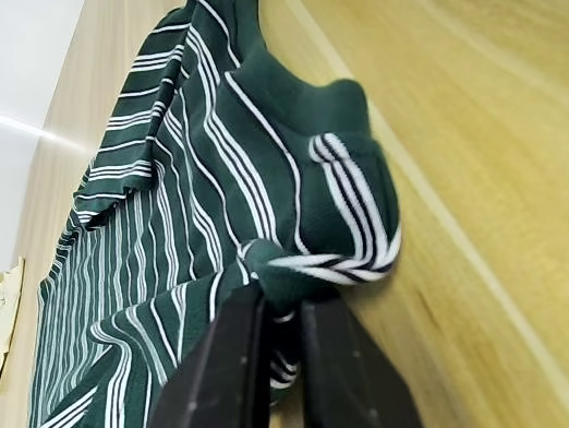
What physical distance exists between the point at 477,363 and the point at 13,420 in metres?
0.56

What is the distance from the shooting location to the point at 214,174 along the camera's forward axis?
141 mm

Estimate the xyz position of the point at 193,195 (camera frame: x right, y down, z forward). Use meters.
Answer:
(-0.043, -0.008, 0.157)

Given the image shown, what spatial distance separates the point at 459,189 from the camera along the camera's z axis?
83 millimetres

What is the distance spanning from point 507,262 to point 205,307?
93 mm

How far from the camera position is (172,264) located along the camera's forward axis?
0.532 ft

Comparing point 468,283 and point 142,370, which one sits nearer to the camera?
point 468,283

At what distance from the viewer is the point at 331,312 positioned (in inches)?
2.85

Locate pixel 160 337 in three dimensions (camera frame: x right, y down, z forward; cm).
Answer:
(-5.4, 5.4, 13.8)

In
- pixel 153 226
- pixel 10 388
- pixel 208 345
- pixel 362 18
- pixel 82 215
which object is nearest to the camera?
pixel 208 345

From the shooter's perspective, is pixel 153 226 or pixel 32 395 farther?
pixel 32 395

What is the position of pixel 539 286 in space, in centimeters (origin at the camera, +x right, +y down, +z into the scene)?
(5.1, 1.5, 6.7)

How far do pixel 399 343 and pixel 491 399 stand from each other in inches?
0.85

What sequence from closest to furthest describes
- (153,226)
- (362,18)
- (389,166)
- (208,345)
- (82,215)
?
(208,345) < (389,166) < (362,18) < (153,226) < (82,215)

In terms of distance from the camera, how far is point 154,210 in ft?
0.66

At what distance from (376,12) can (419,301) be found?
96 mm

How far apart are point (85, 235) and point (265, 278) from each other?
0.28 meters

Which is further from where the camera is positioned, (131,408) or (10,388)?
(10,388)

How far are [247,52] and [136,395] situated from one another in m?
0.16

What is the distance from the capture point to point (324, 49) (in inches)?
5.22

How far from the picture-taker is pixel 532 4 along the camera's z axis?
0.08 metres

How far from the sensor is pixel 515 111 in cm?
7.9

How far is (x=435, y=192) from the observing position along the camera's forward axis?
8.7 cm
